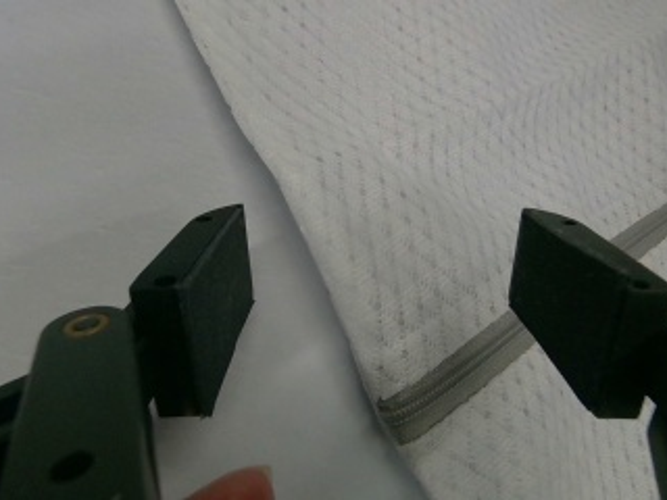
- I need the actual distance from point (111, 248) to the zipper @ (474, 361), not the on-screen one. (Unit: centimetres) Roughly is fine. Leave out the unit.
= 10
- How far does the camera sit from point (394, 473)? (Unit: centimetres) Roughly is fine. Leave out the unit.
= 12
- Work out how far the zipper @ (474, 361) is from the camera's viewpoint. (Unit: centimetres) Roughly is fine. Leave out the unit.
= 13
